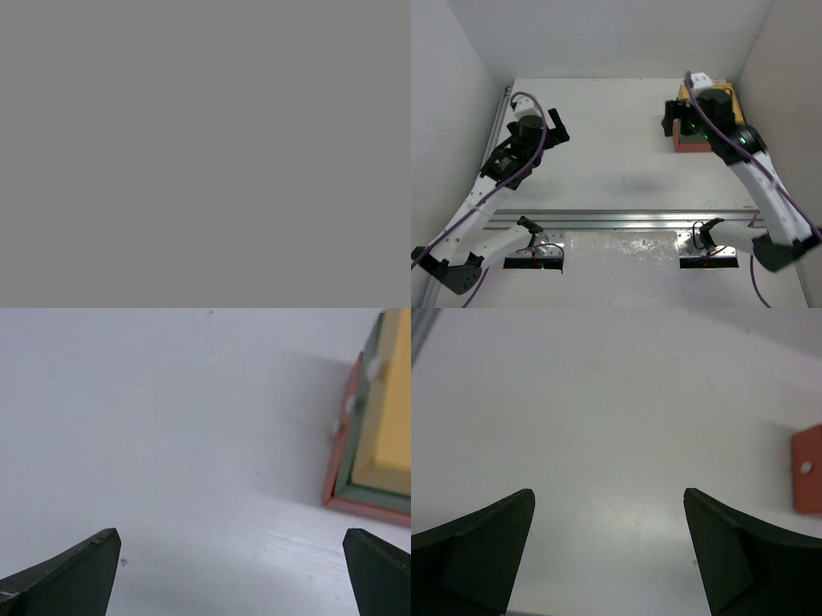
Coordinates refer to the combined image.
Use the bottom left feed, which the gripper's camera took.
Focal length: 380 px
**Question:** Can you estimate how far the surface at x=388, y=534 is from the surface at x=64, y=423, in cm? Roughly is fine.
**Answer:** 45 cm

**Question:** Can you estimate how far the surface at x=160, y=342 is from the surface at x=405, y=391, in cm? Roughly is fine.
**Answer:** 37 cm

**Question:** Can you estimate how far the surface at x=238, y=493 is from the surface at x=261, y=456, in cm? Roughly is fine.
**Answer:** 6 cm

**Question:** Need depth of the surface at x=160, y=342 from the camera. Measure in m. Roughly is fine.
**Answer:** 0.55 m

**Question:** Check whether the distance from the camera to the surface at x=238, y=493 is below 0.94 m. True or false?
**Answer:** True

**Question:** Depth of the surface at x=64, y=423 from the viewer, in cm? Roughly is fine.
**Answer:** 54 cm

